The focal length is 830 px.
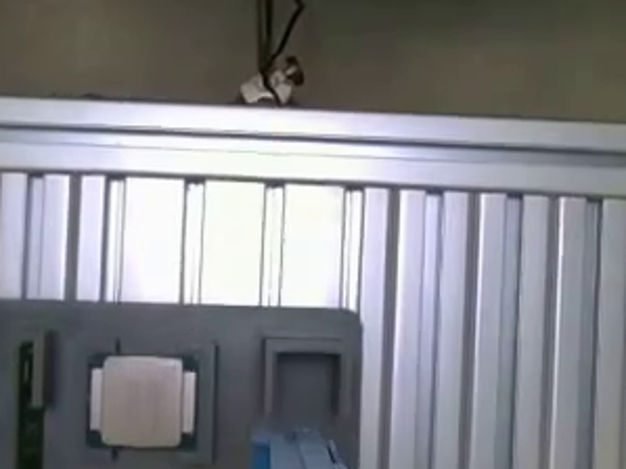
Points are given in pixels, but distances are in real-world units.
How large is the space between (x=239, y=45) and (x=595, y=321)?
3.115 feet

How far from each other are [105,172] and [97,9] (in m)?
0.936

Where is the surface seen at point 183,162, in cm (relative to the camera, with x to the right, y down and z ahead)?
(-6.4, -3.5, 40.8)

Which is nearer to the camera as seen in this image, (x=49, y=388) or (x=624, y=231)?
(x=49, y=388)

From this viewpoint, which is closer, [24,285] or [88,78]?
[24,285]

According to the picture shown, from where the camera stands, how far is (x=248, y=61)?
4.167 feet

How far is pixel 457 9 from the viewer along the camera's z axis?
130.1cm

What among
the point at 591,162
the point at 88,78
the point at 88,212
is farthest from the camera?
the point at 88,78

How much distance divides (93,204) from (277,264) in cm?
9.6

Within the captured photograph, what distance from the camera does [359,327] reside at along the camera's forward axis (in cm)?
40.3

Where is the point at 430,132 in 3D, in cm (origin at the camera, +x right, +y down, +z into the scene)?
(5.8, -5.0, 41.9)

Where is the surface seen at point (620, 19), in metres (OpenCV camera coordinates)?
(0.471, -0.327, 1.324)

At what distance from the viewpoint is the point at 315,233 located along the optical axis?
41.0 centimetres

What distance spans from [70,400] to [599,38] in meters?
1.147

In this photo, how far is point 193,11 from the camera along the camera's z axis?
1.272 meters

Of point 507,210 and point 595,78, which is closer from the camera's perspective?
point 507,210

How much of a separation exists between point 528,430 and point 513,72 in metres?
0.973

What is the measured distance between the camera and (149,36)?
1.262 m

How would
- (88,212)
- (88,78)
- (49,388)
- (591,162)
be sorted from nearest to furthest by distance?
(49,388) < (88,212) < (591,162) < (88,78)

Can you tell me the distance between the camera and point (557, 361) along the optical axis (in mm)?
413

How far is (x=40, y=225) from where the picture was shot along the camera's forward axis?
15.76 inches

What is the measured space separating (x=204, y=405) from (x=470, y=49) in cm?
102.2

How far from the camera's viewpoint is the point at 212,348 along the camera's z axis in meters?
0.387
